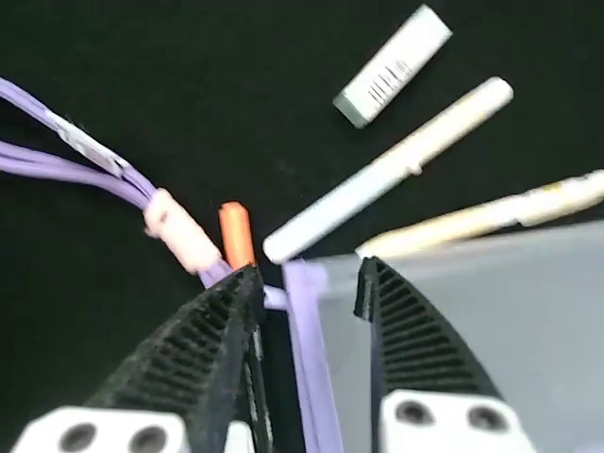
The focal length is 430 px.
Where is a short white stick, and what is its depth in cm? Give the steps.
Position in the image: (393, 66)
Edge pixels: (377, 53), (408, 82)
Apparent span = sqrt((408 - 377)**2 + (82 - 53)**2) = 42 px
Physical span ~ 2.0 cm
Depth = focal length * physical span / apparent span = 430 * 2.0 / 42 = 20.5 cm
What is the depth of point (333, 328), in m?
0.201
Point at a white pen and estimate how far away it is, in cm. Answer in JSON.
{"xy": [387, 175], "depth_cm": 20.4}
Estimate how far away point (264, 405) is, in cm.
19.5
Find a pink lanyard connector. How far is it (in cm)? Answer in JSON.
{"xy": [180, 230], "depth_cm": 18.4}
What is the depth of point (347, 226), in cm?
20.6
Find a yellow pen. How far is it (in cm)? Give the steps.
Position in the image: (490, 218)
Edge pixels: (478, 205), (486, 233)
Apparent span = sqrt((486 - 478)**2 + (233 - 205)**2) = 29 px
Physical span ~ 1.4 cm
Depth = focal length * physical span / apparent span = 430 * 1.4 / 29 = 20.8 cm
